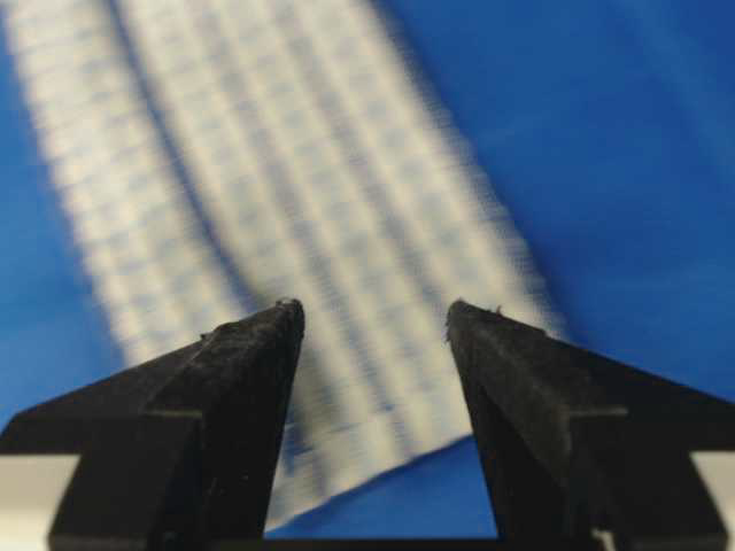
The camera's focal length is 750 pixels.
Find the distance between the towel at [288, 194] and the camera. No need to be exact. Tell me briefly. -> Estimated at 25 centimetres.
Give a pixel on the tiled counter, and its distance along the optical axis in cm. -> I can't see the tiled counter here.
